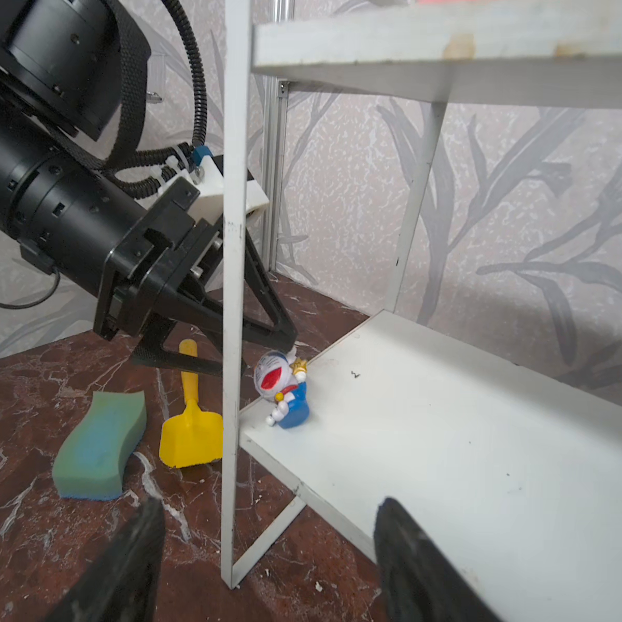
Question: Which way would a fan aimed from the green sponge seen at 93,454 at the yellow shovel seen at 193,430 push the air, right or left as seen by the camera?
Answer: Right.

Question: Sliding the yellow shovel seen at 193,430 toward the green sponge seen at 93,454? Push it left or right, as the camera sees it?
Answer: Left.

